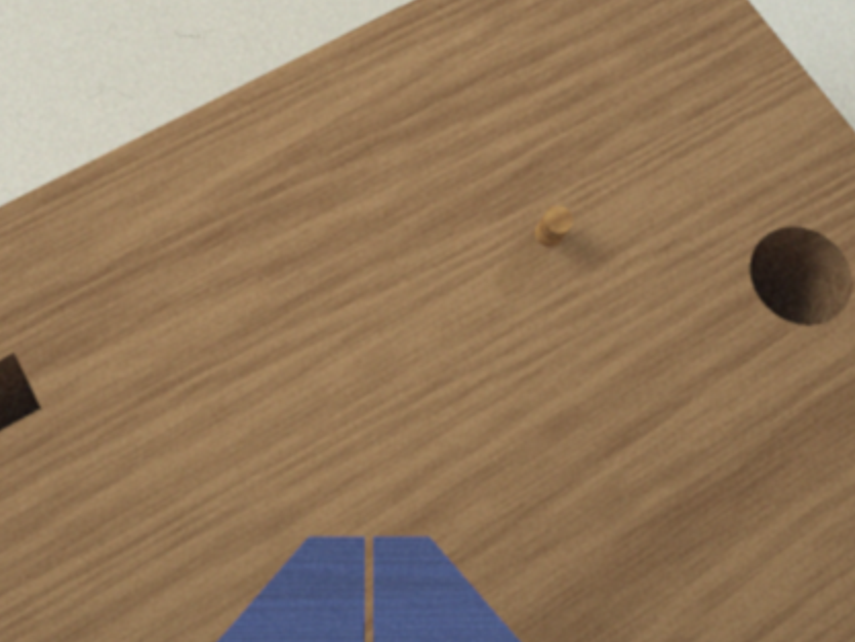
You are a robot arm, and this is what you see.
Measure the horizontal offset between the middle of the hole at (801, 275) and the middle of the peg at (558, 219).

44 millimetres.

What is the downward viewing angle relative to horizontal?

75 degrees.

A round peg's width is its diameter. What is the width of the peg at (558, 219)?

5 millimetres.

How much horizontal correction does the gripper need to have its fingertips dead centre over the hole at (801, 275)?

89 millimetres.

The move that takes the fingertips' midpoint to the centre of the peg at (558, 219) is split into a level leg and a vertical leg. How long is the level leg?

64 millimetres.

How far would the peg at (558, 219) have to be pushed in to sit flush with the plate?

7 millimetres.

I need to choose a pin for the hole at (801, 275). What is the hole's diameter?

18 millimetres.

